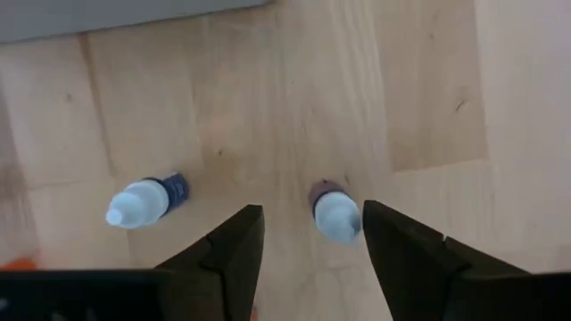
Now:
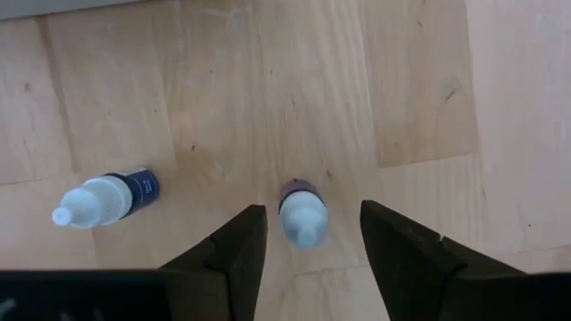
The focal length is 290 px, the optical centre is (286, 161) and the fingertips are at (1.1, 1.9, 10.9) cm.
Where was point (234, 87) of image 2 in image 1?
[258, 97]
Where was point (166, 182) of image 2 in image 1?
[195, 184]
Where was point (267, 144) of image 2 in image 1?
[288, 148]
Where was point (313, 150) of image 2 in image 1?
[331, 154]
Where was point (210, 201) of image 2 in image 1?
[236, 202]
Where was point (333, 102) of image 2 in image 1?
[350, 111]
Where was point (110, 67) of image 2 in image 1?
[145, 78]
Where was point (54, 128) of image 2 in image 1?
[93, 135]
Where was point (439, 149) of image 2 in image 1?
[450, 154]
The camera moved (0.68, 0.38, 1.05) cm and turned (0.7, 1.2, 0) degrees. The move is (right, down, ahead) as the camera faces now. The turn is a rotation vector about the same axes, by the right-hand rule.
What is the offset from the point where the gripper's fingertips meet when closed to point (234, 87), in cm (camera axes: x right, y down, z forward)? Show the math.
Match in image 1: (258, 97)
Lens distortion: small
With the camera's turn undone = (258, 97) rotated by (-0.7, -1.2, 0) degrees = (252, 101)
Shift in x = 252 - 234 = 18 px
Pixels from centre = 252 - 286 = -34 px
Depth = (focal length * move right - pixels from centre * move ahead) / shift = (290 * 0.68 - (-34) * 1.05) / 18 = (197.2 - (-35.7)) / 18 = 232.9 / 18 = 12.9 cm
Right of the camera = (x - centre x) * depth / focal length = (234 - 286) * 12.9 / 290 = -2.3 cm
Down from the camera = (y - centre y) * depth / focal length = (87 - 161) * 12.9 / 290 = -3.3 cm
Offset = (right, down, depth) - fingertips = (-2.3, -3.3, 12.9) - (1.1, 1.9, 10.9) = (-3.4, -5.2, 2.0) cm
Between the fingers? no
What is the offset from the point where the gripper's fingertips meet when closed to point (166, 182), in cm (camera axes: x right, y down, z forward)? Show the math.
Match in image 1: (195, 184)
Lens distortion: small
With the camera's turn undone = (195, 184) rotated by (-0.7, -1.2, 0) degrees = (188, 188)
Shift in x = 188 - 166 = 22 px
Pixels from centre = 188 - 286 = -98 px
Depth = (focal length * move right - pixels from centre * move ahead) / shift = (290 * 0.68 - (-98) * 1.05) / 22 = (197.2 - (-102.9)) / 22 = 300.1 / 22 = 13.6 cm
Right of the camera = (x - centre x) * depth / focal length = (166 - 286) * 13.6 / 290 = -5.6 cm
Down from the camera = (y - centre y) * depth / focal length = (182 - 161) * 13.6 / 290 = 1.0 cm
Offset = (right, down, depth) - fingertips = (-5.6, 1.0, 13.6) - (1.1, 1.9, 10.9) = (-6.7, -0.9, 2.7) cm
Between the fingers? no
